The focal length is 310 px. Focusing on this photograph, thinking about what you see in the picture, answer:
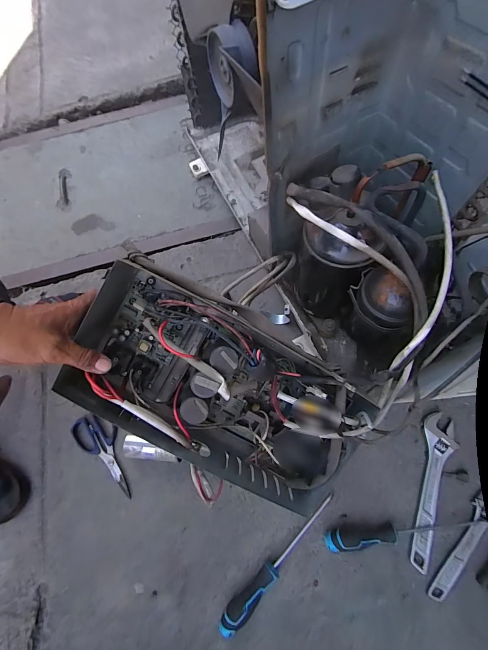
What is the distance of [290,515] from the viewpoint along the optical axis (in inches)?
21.10

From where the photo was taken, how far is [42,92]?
0.931m

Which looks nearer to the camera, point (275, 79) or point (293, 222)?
point (275, 79)

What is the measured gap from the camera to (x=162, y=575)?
0.522m

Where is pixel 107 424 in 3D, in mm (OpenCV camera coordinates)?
(-262, 191, 603)

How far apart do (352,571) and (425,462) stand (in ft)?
0.710

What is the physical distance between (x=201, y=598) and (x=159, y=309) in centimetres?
47.1

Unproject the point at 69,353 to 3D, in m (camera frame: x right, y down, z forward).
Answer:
(-0.185, 0.030, 0.333)

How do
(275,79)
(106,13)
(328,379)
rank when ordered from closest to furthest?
(275,79) < (328,379) < (106,13)

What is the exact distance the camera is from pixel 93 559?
0.530 meters

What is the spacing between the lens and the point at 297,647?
0.474 metres

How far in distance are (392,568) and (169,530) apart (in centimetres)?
36.8

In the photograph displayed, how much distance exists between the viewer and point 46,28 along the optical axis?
1023 mm

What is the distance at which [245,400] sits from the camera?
1.385ft

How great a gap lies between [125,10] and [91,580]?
60.88 inches

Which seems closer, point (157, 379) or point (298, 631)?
point (157, 379)

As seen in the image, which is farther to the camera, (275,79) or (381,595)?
(381,595)

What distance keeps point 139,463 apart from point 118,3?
4.683 feet

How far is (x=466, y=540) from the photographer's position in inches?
19.77

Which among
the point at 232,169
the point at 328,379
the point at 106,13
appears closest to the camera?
the point at 328,379

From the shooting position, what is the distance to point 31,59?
98.8 centimetres

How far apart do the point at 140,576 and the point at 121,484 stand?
0.146 m

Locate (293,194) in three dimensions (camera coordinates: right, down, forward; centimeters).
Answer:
(5.9, -15.8, 38.0)
